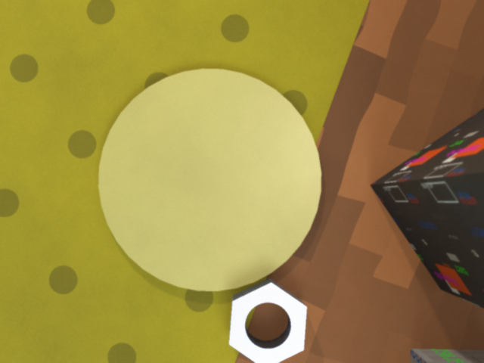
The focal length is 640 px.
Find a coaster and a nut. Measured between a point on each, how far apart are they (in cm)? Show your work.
Coaster: at (209, 179), depth ~ 29.1 cm
Nut: at (277, 345), depth ~ 28.0 cm
Offset across the image ~ 7.8 cm
Depth offset = 29.1 - 28.0 = 1.1 cm
Total distance = sqrt(offset across the image**2 + depth offset**2) = sqrt(7.8**2 + 1.1**2) = 7.9 cm
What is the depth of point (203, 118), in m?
0.292
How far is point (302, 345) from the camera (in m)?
0.277
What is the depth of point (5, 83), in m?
0.296
